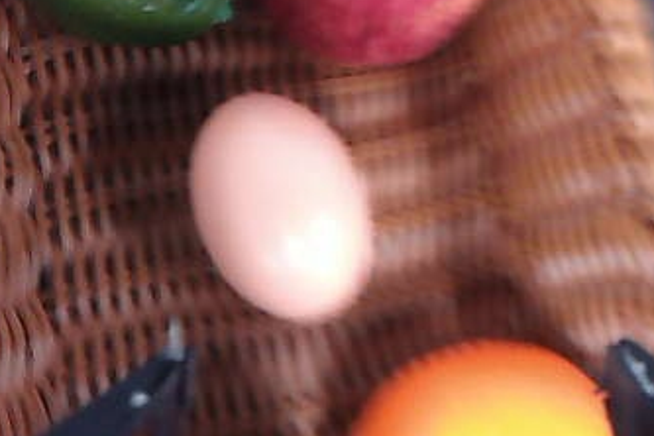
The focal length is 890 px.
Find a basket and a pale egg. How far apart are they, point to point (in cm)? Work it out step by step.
Basket: at (10, 254), depth ≈ 22.9 cm
Pale egg: at (279, 201), depth ≈ 21.7 cm
Difference across the image ≈ 7.2 cm
Depth difference = 22.9 - 21.7 = 1.2 cm
Total distance = √(difference across the image² + depth difference²) = √(7.2² + 1.2²) = 7.3 cm
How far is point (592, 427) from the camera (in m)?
0.200
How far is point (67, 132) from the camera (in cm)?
24.9
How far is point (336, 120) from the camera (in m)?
0.266
